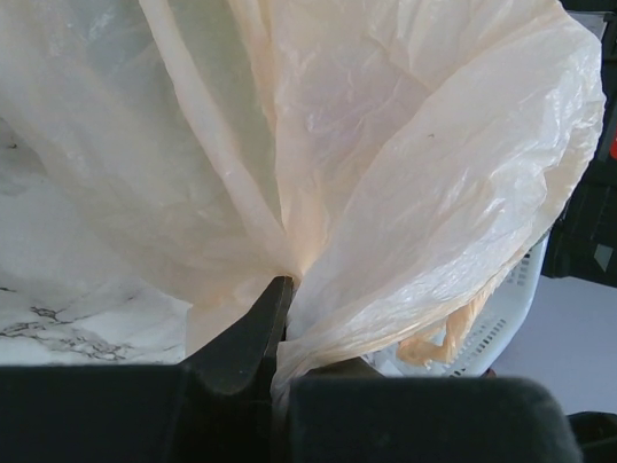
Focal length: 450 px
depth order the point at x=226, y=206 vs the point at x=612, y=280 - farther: the point at x=612, y=280
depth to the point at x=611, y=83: 573 millimeters
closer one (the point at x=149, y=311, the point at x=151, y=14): the point at x=151, y=14
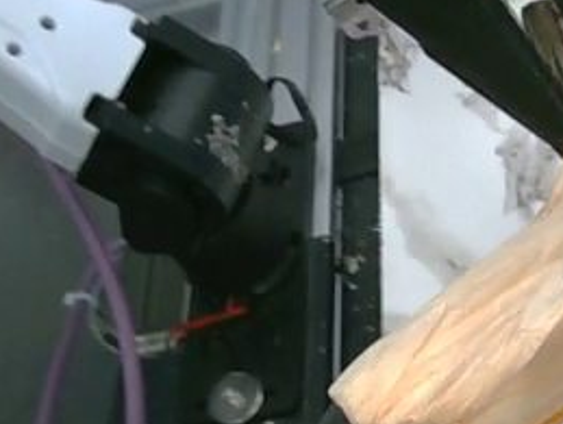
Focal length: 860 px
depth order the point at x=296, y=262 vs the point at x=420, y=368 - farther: the point at x=296, y=262
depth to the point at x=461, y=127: 502 millimeters
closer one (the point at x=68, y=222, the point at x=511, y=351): the point at x=511, y=351
